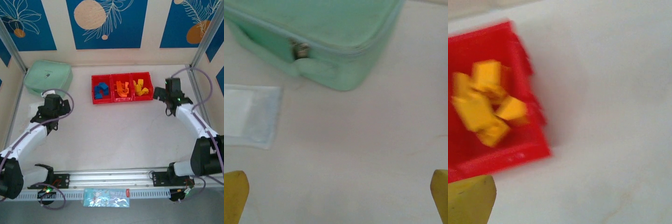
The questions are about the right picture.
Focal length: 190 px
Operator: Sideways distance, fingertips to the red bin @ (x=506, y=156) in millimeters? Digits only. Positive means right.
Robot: -96
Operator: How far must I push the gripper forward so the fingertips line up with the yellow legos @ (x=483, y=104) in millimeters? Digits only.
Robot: 148
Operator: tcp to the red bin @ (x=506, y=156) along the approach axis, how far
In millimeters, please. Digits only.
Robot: 106
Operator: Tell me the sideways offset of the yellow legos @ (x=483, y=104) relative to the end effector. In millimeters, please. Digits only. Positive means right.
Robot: -132
